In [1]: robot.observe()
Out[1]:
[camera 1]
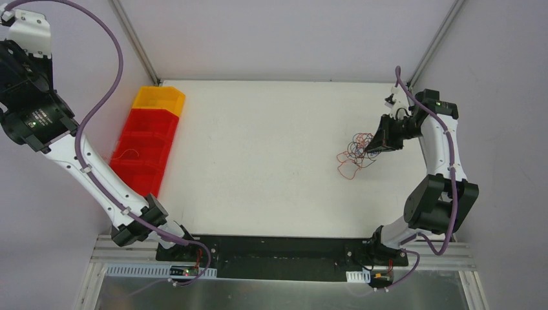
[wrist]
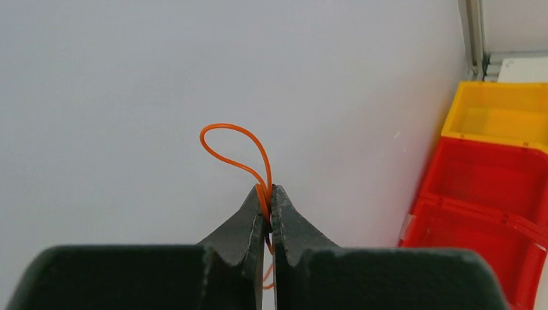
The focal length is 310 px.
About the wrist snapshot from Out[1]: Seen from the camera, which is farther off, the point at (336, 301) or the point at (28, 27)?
point at (28, 27)

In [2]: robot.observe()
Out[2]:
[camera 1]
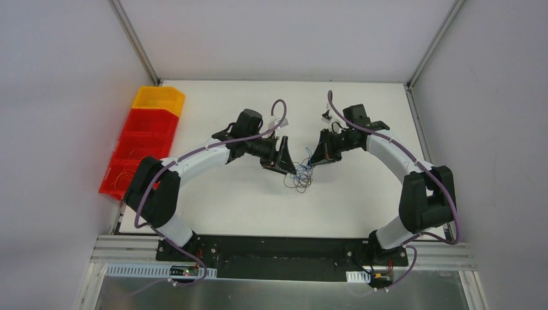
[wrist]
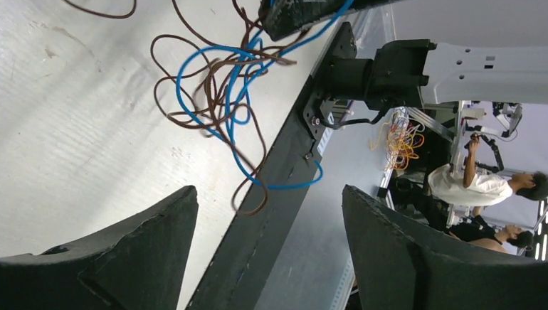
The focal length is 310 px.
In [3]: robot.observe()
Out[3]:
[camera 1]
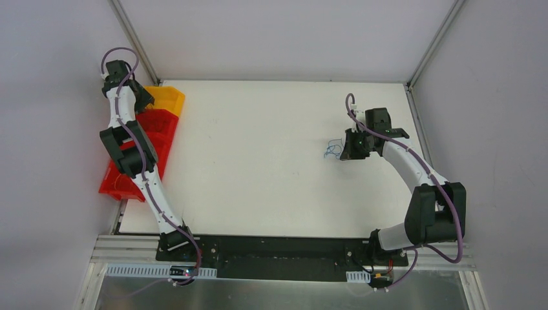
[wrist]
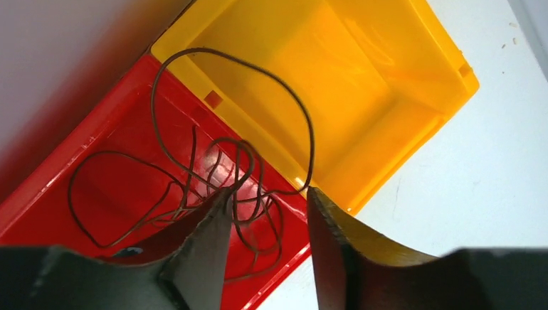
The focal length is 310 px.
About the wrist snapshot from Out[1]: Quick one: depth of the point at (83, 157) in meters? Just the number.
0.153

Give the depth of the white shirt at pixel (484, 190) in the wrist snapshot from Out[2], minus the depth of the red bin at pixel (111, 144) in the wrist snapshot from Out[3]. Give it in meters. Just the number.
2.346

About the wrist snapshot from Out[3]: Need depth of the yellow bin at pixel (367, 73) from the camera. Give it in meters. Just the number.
0.238

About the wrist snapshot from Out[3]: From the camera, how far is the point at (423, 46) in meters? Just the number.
0.176

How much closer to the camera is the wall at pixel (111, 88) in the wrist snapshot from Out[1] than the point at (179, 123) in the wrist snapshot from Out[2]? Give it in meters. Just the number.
0.115

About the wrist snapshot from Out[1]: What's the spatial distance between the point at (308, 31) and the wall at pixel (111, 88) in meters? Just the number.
0.165

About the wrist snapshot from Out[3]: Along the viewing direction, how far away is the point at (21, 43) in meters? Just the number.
0.191

